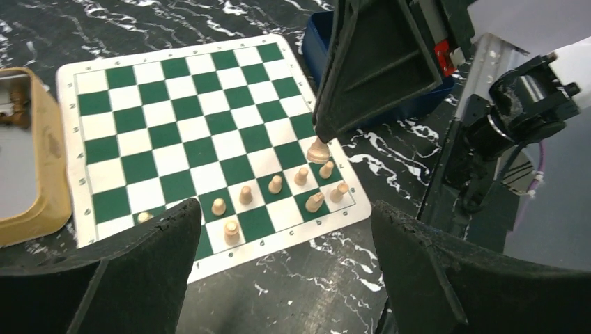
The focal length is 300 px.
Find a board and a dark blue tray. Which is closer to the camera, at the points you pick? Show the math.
Board: at (187, 117), depth ≈ 40.5 cm
Dark blue tray: at (419, 107), depth ≈ 45.4 cm
Compare the depths: 40.5 < 45.4
Closer: board
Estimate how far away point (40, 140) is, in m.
0.307
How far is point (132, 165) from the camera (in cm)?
36.2
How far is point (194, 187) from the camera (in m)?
0.364
